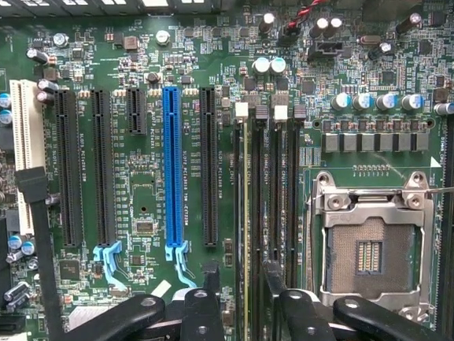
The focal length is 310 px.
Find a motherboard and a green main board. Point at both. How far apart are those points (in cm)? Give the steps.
Motherboard: pixel (220, 142), depth ≈ 18.2 cm
Green main board: pixel (222, 56), depth ≈ 17.8 cm
Difference across the image ≈ 5.0 cm
Depth difference = 18.2 - 17.8 = 0.4 cm
Straight-line distance = √(difference across the image² + depth difference²) = √(5.0² + 0.4²) = 5.0 cm
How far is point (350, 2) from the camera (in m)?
0.17
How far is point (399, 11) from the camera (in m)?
0.16
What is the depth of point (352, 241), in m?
0.18
